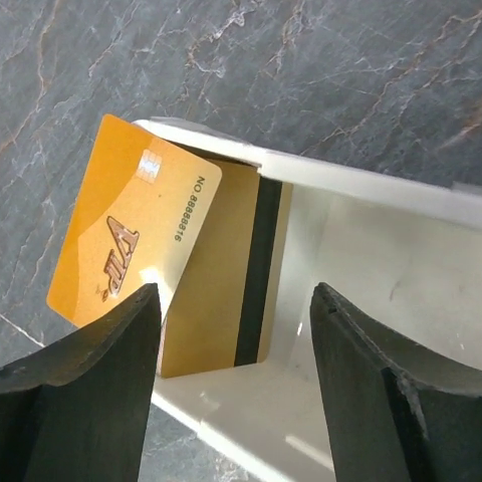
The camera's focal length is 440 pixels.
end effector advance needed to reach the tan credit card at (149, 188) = 3.4 centimetres
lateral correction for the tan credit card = 3.1 centimetres to the left
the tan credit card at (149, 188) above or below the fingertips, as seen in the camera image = above
